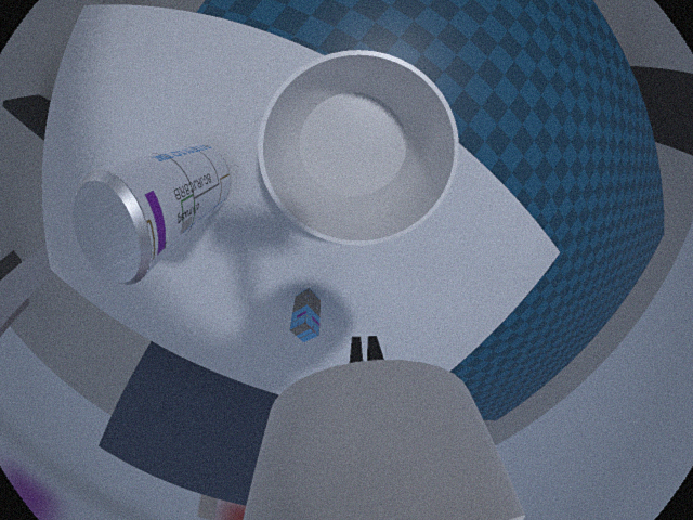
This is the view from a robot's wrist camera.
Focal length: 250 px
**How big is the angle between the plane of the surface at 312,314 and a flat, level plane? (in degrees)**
90°.

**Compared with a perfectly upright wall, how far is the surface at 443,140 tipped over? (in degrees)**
3°.

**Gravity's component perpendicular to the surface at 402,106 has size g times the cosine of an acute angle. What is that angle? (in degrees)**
64°.

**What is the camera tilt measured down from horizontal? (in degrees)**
61°.

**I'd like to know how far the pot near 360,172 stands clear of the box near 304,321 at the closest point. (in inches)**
3.3 in.

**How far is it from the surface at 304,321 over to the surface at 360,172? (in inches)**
5.2 in.

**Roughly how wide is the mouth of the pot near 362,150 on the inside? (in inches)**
4.5 in.

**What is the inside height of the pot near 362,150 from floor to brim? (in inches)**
2.3 in.

